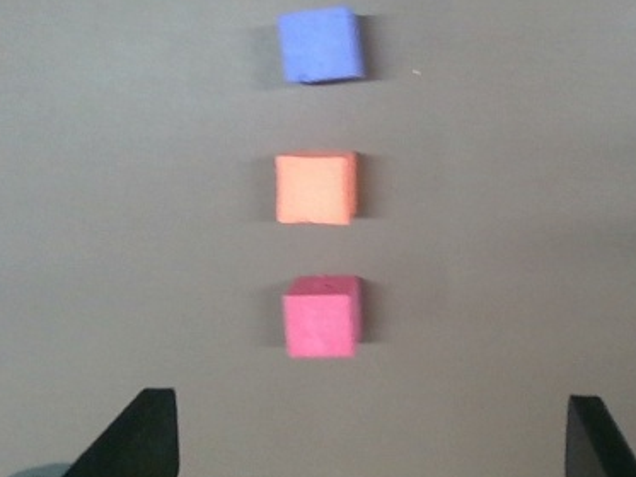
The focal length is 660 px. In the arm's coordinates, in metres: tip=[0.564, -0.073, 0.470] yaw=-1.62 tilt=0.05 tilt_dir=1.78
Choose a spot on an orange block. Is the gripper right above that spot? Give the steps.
Orange block: pixel (314, 189)
Spot straight below the gripper: (426, 197)
Error right in the picture: about -0.095 m
Error up in the picture: about 0.017 m
Picture right, in the arm's axes = (cos(yaw), sin(yaw)) = (cos(-1.62), sin(-1.62)) = (-0.049, -0.999)
Picture up, in the arm's axes = (-sin(yaw), cos(yaw)) = (0.999, -0.049)
Move = error right * picture right + error up * picture up = -0.095 * (-0.049, -0.999) + 0.017 * (0.999, -0.049) = (0.022, 0.094) m
New position = tip + move = (0.564, -0.073) + (0.022, 0.094) = (0.586, 0.021) m
Distance to move = sqrt(0.022^2 + 0.094^2) = 0.097 m
Lined up (within 0.02 m)? 0.097 >= 0.02, so no
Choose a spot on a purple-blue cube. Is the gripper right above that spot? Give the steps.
Purple-blue cube: pixel (323, 45)
Spot straight below the gripper: (426, 197)
Error right in the picture: about -0.083 m
Error up in the picture: about 0.141 m
Picture right, in the arm's axes = (cos(yaw), sin(yaw)) = (cos(-1.62), sin(-1.62)) = (-0.049, -0.999)
Picture up, in the arm's axes = (-sin(yaw), cos(yaw)) = (0.999, -0.049)
Move = error right * picture right + error up * picture up = -0.083 * (-0.049, -0.999) + 0.141 * (0.999, -0.049) = (0.145, 0.076) m
New position = tip + move = (0.564, -0.073) + (0.145, 0.076) = (0.709, 0.003) m
Distance to move = sqrt(0.145^2 + 0.076^2) = 0.164 m
Lined up (within 0.02 m)? 0.164 >= 0.02, so no
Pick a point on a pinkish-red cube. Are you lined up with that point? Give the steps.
Pinkish-red cube: pixel (323, 317)
Spot straight below the gripper: (426, 197)
Error right in the picture: about -0.094 m
Error up in the picture: about -0.101 m
Picture right, in the arm's axes = (cos(yaw), sin(yaw)) = (cos(-1.62), sin(-1.62)) = (-0.049, -0.999)
Picture up, in the arm's axes = (-sin(yaw), cos(yaw)) = (0.999, -0.049)
Move = error right * picture right + error up * picture up = -0.094 * (-0.049, -0.999) + (-0.101) * (0.999, -0.049) = (-0.096, 0.099) m
New position = tip + move = (0.564, -0.073) + (-0.096, 0.099) = (0.468, 0.026) m
Distance to move = sqrt((-0.096)^2 + 0.099^2) = 0.138 m
Lined up (within 0.02 m)? 0.138 >= 0.02, so no
